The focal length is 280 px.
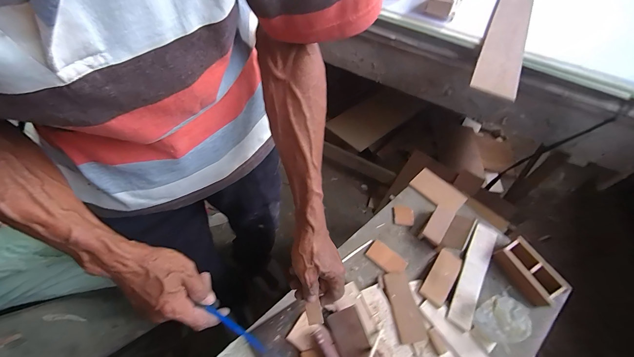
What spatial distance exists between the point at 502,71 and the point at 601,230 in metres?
1.087

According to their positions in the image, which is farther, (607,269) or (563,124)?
(607,269)

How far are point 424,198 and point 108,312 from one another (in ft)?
2.950

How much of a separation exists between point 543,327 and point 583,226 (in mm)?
1036

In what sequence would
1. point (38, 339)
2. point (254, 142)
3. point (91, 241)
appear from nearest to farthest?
1. point (91, 241)
2. point (254, 142)
3. point (38, 339)

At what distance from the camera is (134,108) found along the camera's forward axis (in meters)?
0.225

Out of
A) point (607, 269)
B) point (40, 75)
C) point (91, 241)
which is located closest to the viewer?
point (40, 75)

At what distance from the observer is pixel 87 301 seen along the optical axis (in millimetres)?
789

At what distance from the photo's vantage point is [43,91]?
17.3 centimetres

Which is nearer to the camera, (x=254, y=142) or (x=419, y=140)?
(x=254, y=142)

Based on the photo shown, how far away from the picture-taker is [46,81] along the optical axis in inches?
6.61

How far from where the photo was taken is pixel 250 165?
0.458m

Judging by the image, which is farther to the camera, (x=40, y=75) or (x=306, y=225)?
(x=306, y=225)

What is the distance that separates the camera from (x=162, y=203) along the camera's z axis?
0.403 meters

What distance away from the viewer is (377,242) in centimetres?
55.2

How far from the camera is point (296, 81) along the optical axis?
316 millimetres

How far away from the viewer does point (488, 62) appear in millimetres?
614

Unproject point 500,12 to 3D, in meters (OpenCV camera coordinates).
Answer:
(0.450, -0.408, 0.691)

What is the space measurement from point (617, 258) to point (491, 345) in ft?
3.696

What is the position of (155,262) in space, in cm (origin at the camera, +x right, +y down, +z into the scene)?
(-18.6, 9.7, 32.4)

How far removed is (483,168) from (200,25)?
1470 mm

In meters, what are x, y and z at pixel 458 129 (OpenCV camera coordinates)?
(0.731, -0.254, 1.455)

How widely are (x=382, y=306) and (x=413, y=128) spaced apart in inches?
43.91
